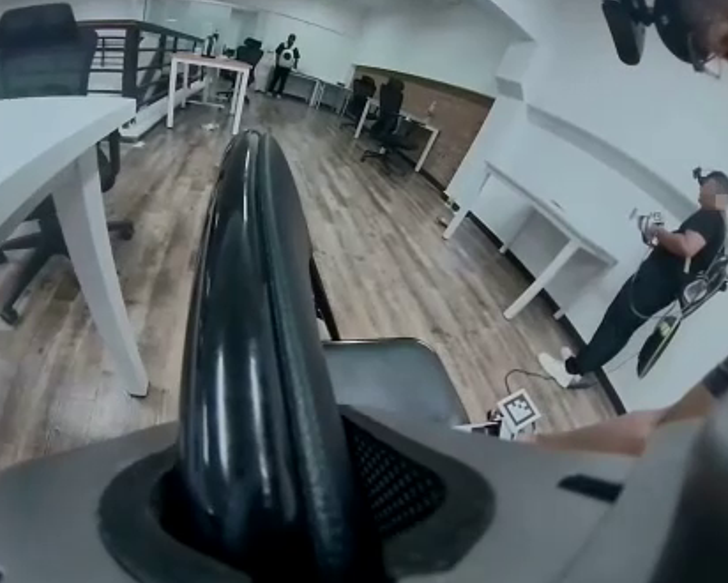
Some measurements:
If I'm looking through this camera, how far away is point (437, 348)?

1.33 m

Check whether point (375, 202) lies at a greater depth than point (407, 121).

No

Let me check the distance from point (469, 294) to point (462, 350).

0.60 m

